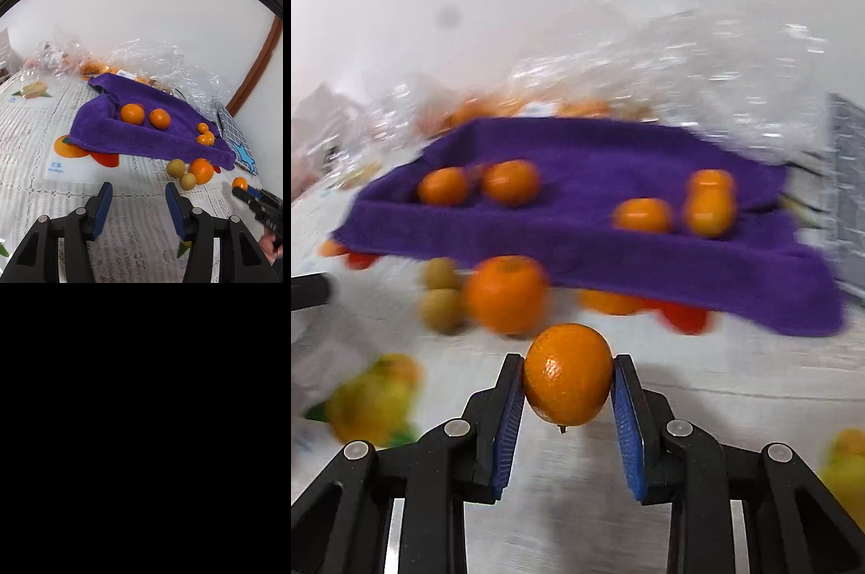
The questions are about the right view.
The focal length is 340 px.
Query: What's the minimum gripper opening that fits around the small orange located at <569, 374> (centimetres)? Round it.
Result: 3 centimetres or so.
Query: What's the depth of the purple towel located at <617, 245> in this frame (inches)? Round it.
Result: 7 inches, roughly.
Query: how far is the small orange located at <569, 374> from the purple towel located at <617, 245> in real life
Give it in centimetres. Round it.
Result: I get 10 centimetres.
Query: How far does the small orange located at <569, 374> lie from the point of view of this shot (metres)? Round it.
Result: 0.10 metres from the camera.
